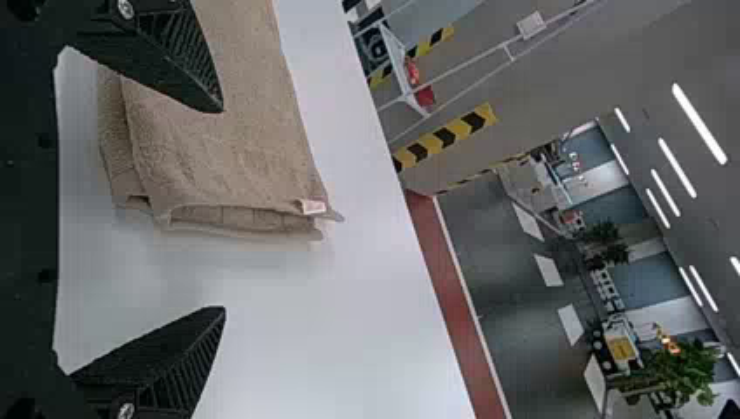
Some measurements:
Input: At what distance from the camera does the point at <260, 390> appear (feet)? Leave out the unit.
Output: 0.8
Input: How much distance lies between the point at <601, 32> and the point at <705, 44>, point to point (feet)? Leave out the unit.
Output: 2.2
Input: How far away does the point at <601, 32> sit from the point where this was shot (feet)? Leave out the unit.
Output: 6.1
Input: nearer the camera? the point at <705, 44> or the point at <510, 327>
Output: point at <705, 44>
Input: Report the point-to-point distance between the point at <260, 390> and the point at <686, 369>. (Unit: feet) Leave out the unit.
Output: 30.7
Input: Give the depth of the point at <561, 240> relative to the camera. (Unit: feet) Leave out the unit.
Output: 34.4
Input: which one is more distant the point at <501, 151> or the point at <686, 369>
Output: point at <686, 369>
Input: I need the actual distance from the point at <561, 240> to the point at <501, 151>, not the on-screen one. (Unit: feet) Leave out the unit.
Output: 29.7
